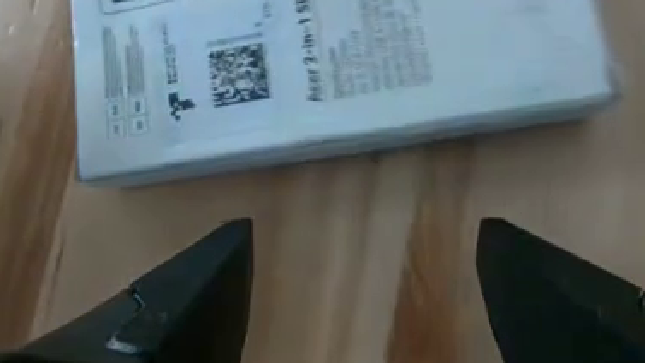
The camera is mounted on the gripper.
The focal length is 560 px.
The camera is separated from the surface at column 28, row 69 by 15.1 centimeters.
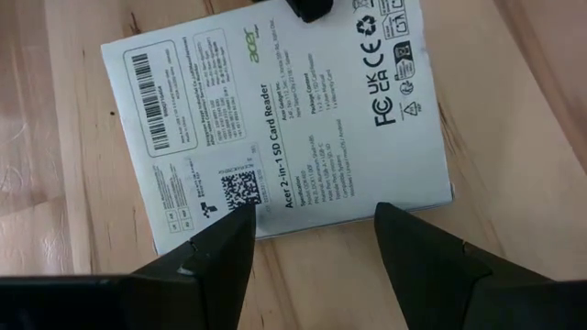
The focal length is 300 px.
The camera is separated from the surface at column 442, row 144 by 10.5 centimeters.
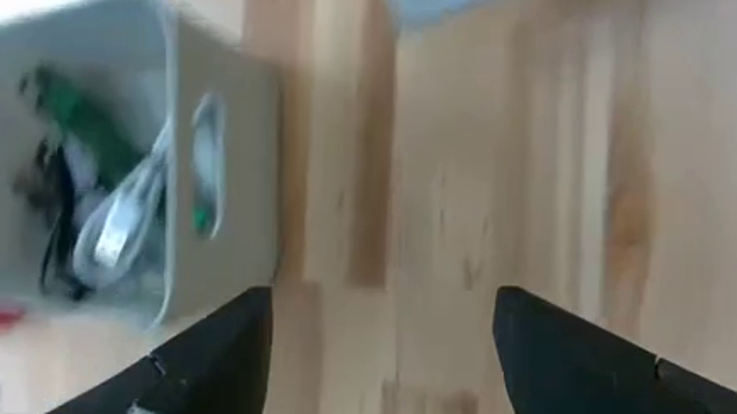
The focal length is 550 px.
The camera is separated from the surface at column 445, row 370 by 23.8 centimeters.
